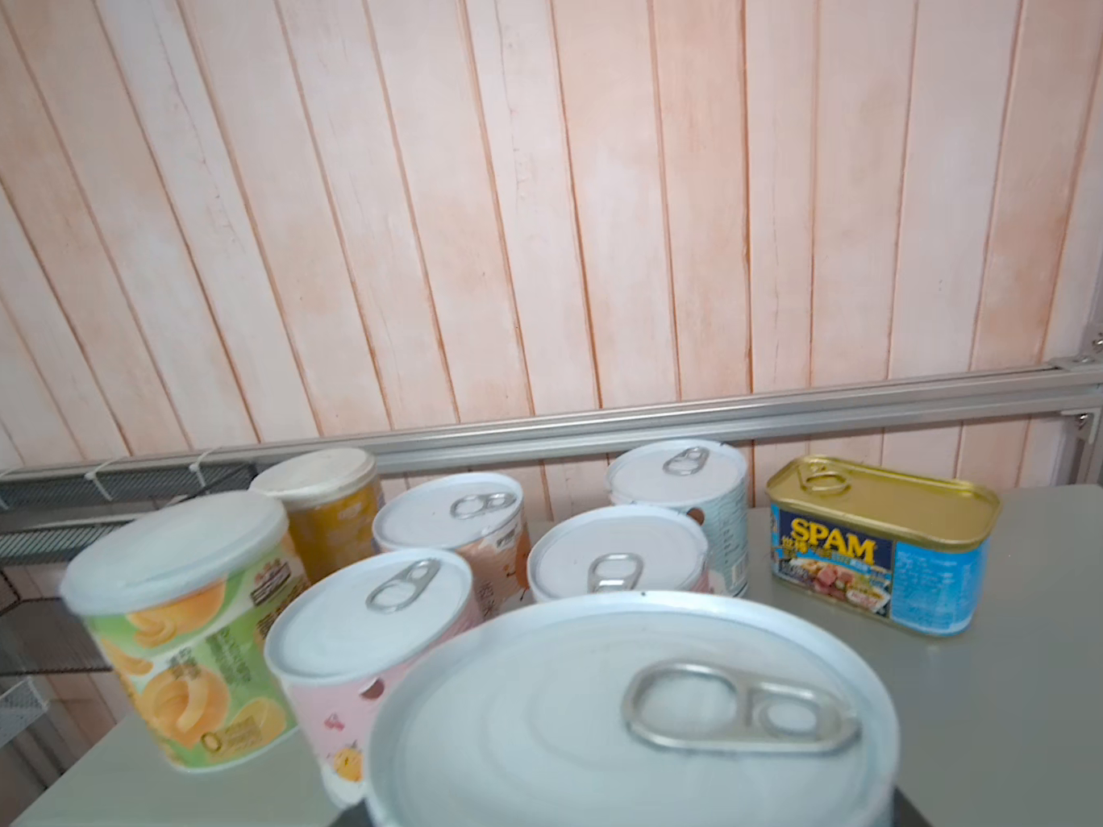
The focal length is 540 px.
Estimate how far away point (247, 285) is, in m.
0.49
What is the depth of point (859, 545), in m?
0.25
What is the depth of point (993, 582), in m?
0.27
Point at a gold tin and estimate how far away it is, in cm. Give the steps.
Location: (879, 536)
Endpoints: (856, 611), (889, 470)
Size in the image = sqrt((889 - 856)^2 + (611 - 470)^2) = 145 px
Real size: about 7.1 cm
Depth = focal length * real size / size in the image = 540 * 7.1 / 145 = 26.4 cm
